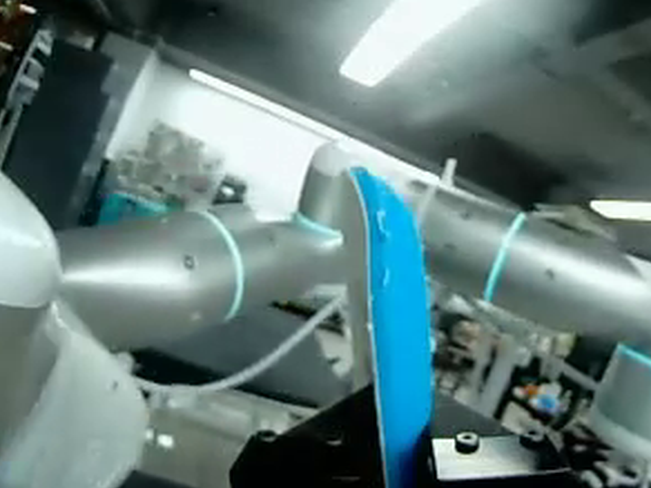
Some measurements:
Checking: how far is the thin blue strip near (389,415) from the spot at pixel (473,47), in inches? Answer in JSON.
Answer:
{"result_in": 143.1}
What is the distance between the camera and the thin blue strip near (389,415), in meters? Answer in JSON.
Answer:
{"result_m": 0.091}
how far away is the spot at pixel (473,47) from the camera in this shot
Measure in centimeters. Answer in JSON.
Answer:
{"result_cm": 321.4}
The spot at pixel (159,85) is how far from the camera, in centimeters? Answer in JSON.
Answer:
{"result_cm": 485.0}
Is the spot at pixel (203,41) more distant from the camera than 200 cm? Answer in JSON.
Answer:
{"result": true}
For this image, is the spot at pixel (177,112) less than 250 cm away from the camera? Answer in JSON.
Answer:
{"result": false}
